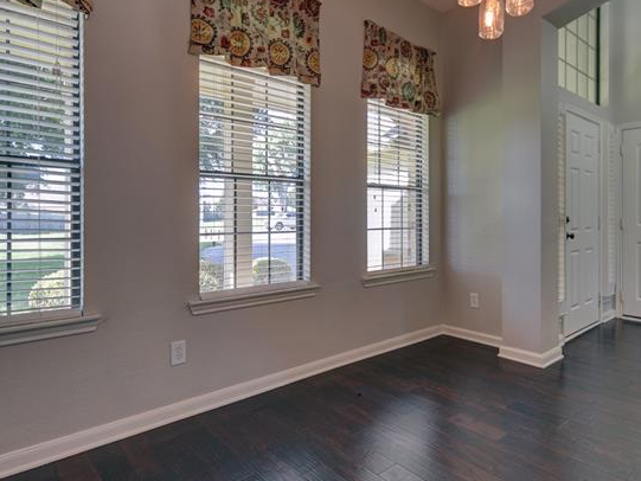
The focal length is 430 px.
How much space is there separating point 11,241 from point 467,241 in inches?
125

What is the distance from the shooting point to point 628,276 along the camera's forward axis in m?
4.21

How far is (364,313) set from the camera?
3.29 m

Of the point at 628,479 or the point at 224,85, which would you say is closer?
the point at 628,479

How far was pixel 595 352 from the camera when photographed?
10.8 ft

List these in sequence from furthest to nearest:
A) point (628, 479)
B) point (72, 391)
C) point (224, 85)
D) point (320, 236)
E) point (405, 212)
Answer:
point (405, 212), point (320, 236), point (224, 85), point (72, 391), point (628, 479)

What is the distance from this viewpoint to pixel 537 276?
9.85ft

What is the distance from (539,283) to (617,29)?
10.2 ft

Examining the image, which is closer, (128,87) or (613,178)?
(128,87)

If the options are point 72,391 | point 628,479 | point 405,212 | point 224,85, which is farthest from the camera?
point 405,212

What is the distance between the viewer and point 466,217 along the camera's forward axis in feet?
12.1

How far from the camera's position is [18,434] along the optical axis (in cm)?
197

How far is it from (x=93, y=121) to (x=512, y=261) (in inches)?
112

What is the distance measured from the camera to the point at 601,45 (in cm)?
406

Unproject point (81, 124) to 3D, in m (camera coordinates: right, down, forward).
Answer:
(-1.11, -0.55, 2.04)

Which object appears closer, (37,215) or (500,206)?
(37,215)

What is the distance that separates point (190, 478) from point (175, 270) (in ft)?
3.25

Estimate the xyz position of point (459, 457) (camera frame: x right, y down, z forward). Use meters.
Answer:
(0.64, 0.99, 1.96)

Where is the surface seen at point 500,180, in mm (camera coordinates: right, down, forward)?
(1486, -499, 3379)

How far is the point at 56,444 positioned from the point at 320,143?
7.14ft

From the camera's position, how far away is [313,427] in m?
2.27

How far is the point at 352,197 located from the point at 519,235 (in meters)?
1.28

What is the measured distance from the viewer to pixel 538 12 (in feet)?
9.39
